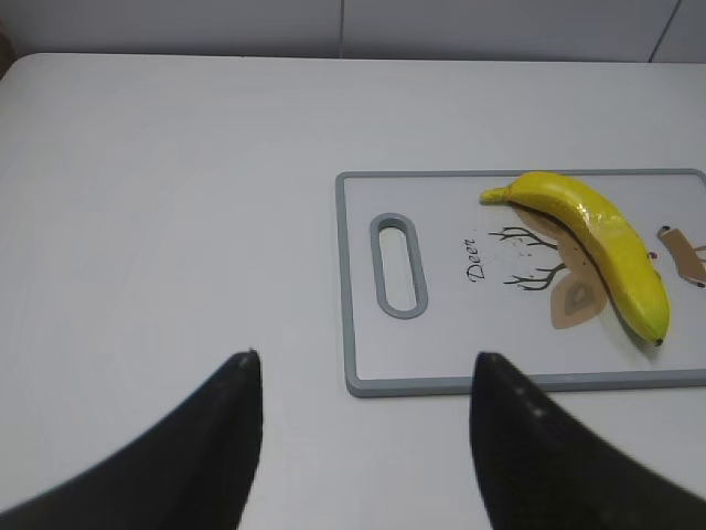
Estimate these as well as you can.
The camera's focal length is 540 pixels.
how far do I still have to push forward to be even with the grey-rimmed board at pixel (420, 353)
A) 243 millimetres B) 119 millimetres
A) 243 millimetres

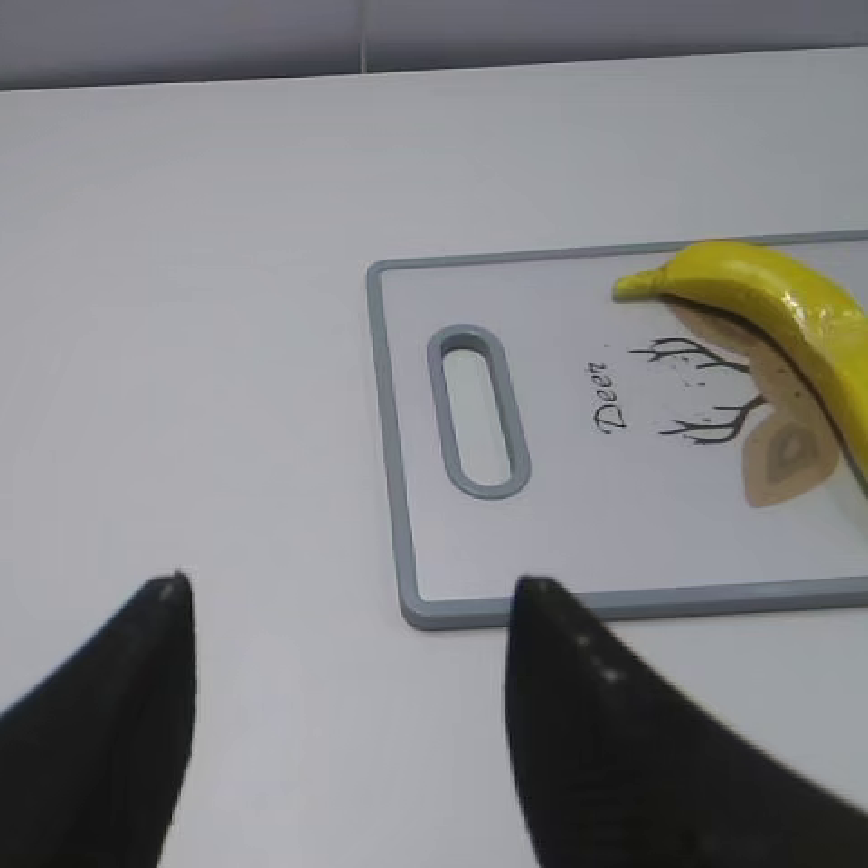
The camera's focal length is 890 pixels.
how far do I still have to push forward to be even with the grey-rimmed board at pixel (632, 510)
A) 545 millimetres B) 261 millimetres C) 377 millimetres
B) 261 millimetres

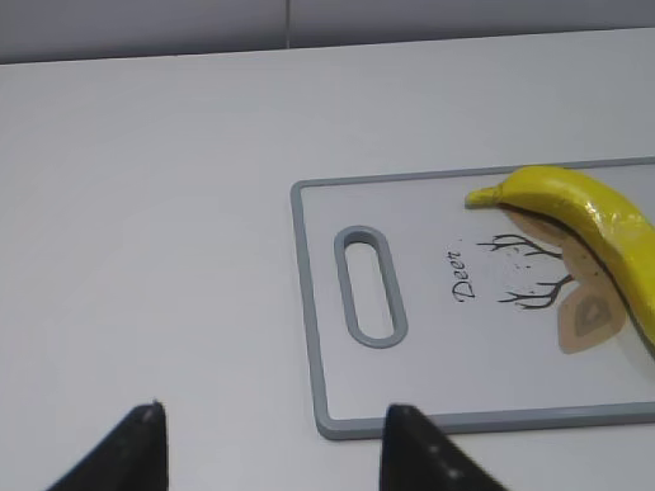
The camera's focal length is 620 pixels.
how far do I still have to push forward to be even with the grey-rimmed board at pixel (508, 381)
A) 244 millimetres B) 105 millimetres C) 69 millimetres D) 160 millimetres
A) 244 millimetres

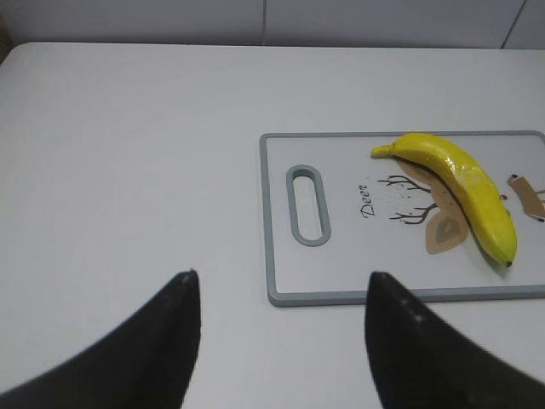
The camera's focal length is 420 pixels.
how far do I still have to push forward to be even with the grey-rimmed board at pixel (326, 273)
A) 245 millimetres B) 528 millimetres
A) 245 millimetres

